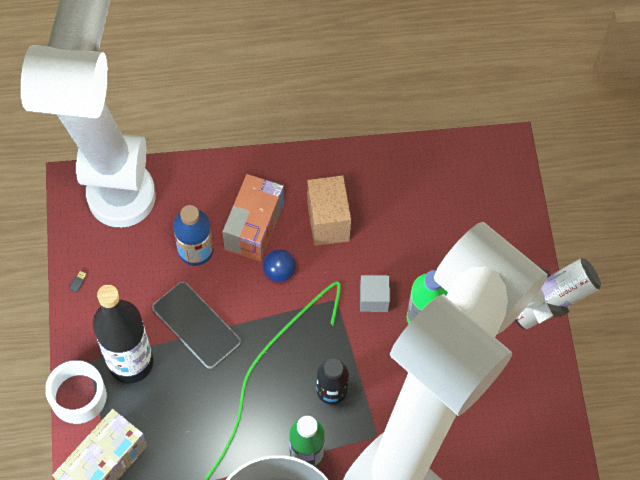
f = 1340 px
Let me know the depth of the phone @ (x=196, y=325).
It's roughly 227 centimeters from the lens.

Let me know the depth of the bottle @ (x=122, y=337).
It's roughly 205 centimeters from the lens.

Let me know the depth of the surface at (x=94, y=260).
It's roughly 232 centimeters from the lens.

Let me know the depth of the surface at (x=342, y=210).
It's roughly 227 centimeters from the lens.

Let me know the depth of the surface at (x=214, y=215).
It's roughly 236 centimeters from the lens.

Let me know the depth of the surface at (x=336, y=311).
It's roughly 229 centimeters from the lens.

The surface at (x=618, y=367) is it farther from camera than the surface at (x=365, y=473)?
Yes

